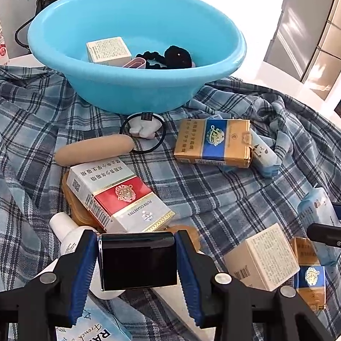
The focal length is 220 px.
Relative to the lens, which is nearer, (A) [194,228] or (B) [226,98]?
(A) [194,228]

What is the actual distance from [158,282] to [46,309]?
0.063 metres

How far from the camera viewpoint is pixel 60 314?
55 mm

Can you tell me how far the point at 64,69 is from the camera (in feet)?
0.622

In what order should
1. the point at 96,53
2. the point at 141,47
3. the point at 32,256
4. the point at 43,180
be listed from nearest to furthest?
1. the point at 32,256
2. the point at 43,180
3. the point at 96,53
4. the point at 141,47

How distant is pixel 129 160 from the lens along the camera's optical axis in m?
0.269

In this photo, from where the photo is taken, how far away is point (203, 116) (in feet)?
1.078

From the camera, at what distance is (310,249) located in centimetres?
21.1

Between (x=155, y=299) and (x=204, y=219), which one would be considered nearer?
(x=155, y=299)

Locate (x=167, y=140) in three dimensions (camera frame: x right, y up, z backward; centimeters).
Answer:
(-0.4, 3.9, -29.7)

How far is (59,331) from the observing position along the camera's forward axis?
0.407ft

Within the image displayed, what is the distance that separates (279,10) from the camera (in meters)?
1.456

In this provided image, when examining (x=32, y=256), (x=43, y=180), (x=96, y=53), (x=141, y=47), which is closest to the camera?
(x=32, y=256)

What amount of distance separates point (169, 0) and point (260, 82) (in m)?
0.274

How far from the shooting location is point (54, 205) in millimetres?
209

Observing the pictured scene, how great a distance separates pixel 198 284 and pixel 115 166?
0.158 metres

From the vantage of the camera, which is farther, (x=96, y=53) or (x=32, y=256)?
(x=96, y=53)

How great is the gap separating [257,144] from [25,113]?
302 mm

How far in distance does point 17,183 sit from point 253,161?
10.72 inches

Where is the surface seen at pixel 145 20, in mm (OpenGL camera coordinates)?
(-39, 301, -373)

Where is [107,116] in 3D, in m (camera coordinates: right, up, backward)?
(-0.088, 0.078, -0.302)

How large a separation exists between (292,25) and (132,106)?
1.954 metres

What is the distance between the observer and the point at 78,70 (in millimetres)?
189
